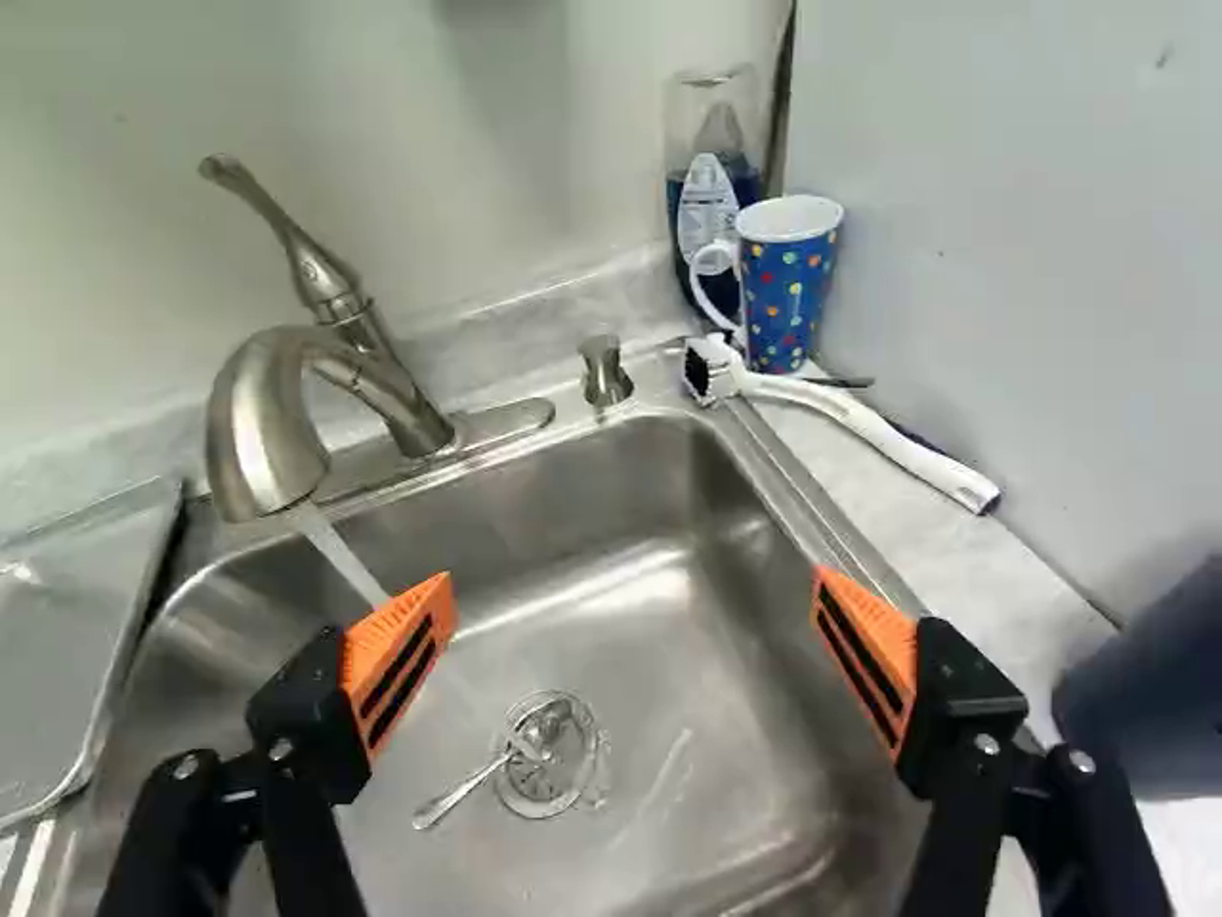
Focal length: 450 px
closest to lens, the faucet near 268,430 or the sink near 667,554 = The faucet
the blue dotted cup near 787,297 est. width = 12 centimetres
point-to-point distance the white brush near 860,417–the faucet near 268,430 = 40 centimetres
